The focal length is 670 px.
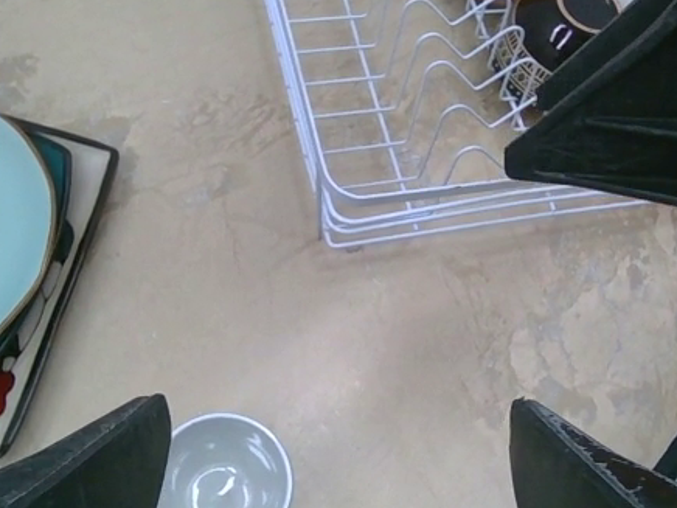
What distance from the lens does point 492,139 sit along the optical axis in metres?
0.54

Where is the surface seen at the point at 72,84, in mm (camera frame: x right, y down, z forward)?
(-191, -121, 499)

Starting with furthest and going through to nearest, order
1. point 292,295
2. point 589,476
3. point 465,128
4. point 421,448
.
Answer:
point 465,128 → point 292,295 → point 421,448 → point 589,476

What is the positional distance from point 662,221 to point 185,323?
1.259ft

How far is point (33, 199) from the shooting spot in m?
0.41

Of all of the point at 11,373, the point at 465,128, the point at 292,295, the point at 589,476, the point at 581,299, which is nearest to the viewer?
the point at 589,476

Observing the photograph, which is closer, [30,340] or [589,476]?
[589,476]

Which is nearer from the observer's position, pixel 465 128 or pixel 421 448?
pixel 421 448

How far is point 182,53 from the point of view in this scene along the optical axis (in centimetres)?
52.7

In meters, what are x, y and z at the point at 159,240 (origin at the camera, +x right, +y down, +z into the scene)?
(-0.120, -0.009, 0.459)

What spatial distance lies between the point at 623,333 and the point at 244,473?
30.3 centimetres

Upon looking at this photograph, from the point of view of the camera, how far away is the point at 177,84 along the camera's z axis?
1.686 ft

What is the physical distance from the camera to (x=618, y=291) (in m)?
0.50

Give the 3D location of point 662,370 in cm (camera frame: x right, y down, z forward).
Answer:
(24.0, 8.6, 48.0)

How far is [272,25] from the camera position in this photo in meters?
0.53

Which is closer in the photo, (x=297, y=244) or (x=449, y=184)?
(x=297, y=244)

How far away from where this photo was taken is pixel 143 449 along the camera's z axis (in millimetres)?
130

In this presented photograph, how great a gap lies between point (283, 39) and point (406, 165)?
0.431ft

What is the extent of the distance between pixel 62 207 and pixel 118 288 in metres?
0.06

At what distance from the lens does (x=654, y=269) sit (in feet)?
1.69

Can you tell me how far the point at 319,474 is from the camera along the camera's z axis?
41.0 centimetres

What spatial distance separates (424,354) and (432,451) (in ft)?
0.21
